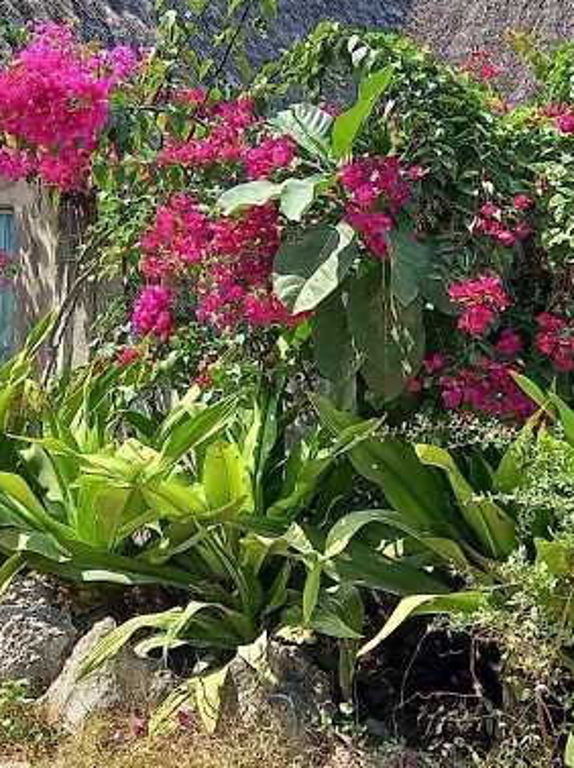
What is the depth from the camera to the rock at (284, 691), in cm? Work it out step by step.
Edges: (221, 706), (335, 706)
Actual span across the view ≈ 32.2 cm
Span in pixels = 335 - 221 = 114 px
Focal length ≈ 1300 px
Depth = focal length · actual span / span in pixels = 1300 · 32.2 / 114 = 367.2 cm
